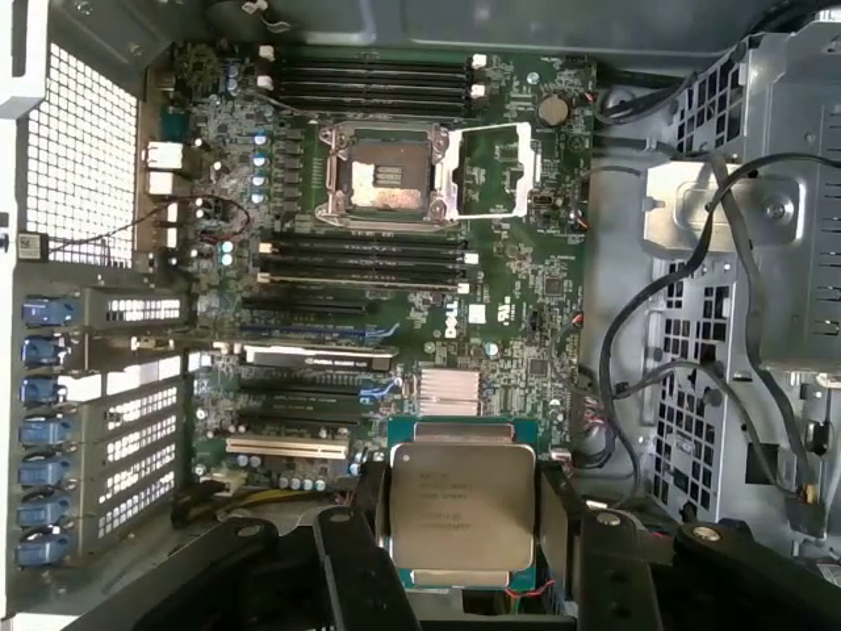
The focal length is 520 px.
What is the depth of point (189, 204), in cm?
37.1
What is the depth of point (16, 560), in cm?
24.7
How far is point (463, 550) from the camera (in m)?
0.15
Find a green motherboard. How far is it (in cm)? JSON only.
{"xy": [386, 268], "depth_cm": 37.2}
